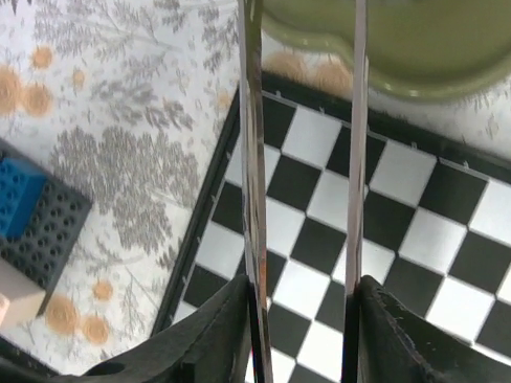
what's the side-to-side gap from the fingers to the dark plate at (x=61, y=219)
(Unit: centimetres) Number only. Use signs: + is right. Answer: -22.1
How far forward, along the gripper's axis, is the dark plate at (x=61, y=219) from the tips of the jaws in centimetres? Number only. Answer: 18.7
